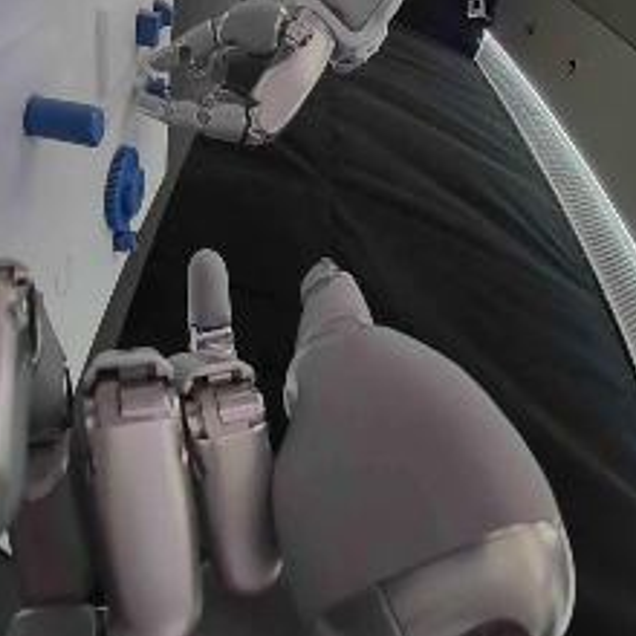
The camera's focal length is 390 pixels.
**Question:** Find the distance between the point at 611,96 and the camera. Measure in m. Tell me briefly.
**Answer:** I'd estimate 1.51 metres.

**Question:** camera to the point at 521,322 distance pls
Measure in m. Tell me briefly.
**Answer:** 1.08 metres, roughly.

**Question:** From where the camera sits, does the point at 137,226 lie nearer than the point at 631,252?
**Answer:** yes

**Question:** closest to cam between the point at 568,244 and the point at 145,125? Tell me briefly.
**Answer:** I'd say the point at 145,125.

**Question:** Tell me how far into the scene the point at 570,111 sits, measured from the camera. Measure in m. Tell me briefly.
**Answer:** 1.81 metres.

